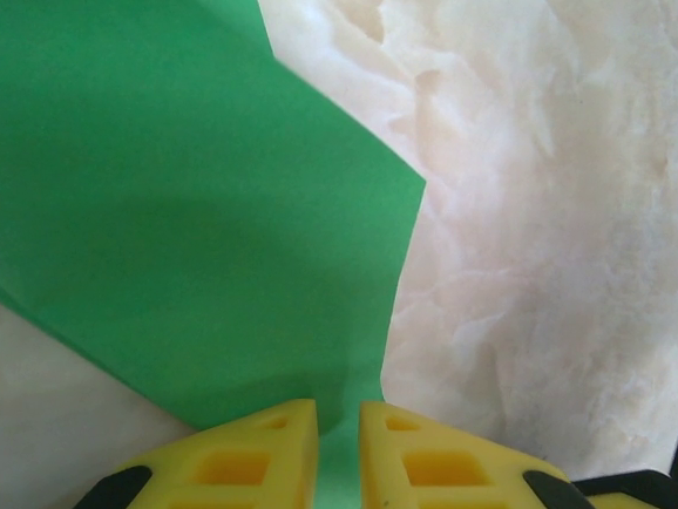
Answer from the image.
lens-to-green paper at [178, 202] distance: 7.4 cm.
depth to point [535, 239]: 13.7 cm.
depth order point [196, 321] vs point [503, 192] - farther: Point [503, 192].
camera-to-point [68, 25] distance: 6.2 cm.
